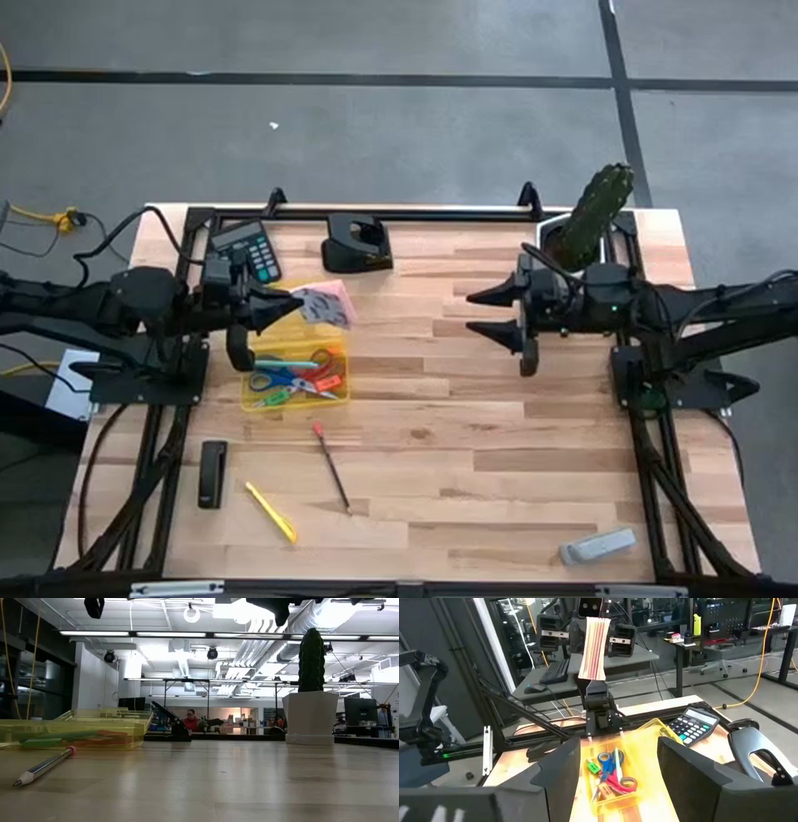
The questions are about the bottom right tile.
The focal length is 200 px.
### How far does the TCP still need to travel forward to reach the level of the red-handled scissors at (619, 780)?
Looks like 0.287 metres.

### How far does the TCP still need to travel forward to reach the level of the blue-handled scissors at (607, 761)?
Looks like 0.362 metres.

